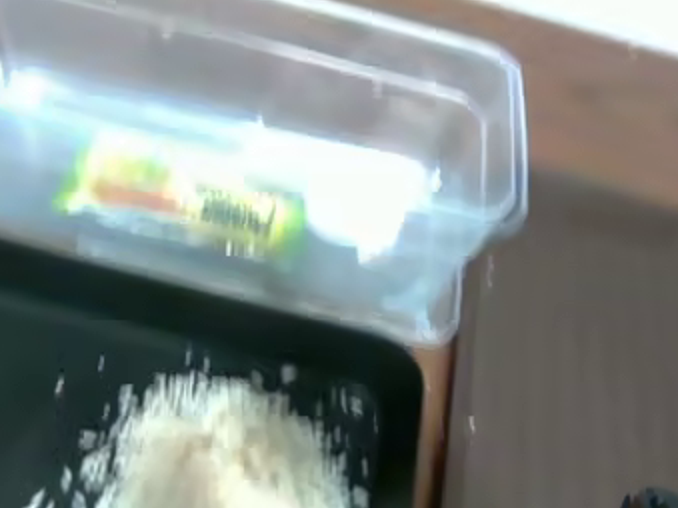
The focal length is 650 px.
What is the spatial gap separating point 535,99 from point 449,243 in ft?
0.867

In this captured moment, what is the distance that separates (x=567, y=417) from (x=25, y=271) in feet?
0.966

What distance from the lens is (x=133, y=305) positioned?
32.5cm

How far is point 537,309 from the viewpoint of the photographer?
39.3 centimetres

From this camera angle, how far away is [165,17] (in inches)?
14.78

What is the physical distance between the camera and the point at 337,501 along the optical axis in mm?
297

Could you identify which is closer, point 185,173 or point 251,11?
point 185,173

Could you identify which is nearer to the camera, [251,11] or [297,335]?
[297,335]

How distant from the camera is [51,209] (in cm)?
33.5

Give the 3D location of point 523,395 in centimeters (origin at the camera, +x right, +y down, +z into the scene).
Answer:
(10.0, 7.7, 35.4)

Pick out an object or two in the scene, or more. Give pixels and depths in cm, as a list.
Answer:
- rice (219, 497): 28.1 cm

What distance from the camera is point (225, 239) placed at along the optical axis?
33.5 cm

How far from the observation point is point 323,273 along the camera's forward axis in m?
0.355

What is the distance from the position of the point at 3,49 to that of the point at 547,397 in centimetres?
37.8

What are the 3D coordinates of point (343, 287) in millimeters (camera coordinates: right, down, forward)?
(2, 19, 364)

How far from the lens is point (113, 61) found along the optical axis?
15.74 inches

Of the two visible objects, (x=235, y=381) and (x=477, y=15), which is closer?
(x=235, y=381)

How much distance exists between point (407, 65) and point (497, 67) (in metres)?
0.050
